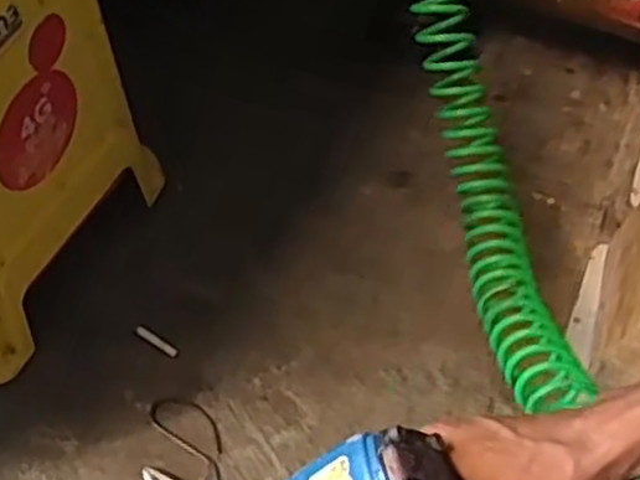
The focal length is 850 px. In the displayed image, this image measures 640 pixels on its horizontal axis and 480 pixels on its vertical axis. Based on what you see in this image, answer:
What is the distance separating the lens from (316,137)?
1116 mm

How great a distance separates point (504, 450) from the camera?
455mm

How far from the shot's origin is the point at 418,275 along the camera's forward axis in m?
1.036

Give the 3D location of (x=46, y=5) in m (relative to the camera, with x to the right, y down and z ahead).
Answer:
(-0.234, -0.201, 0.696)

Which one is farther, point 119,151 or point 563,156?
point 563,156

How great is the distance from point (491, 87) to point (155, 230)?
1.723ft

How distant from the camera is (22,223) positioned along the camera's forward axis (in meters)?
0.786

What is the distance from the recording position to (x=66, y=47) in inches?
29.48

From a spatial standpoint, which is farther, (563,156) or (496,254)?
(563,156)

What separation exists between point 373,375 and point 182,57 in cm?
51.6

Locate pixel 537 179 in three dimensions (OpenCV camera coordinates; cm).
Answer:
(27.0, -8.0, 115.0)

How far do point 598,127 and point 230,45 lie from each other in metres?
0.509

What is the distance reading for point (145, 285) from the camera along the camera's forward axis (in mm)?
965

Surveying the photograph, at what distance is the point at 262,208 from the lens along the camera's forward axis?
1.043 metres

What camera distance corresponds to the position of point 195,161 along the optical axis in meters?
1.045

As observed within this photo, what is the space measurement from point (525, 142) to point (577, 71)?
0.560ft

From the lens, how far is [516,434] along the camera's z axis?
46.0 centimetres

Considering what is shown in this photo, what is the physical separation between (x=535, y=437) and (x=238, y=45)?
859mm

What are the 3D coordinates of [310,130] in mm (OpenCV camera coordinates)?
(-16, -143, 1115)

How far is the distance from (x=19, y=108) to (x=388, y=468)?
47.8 centimetres
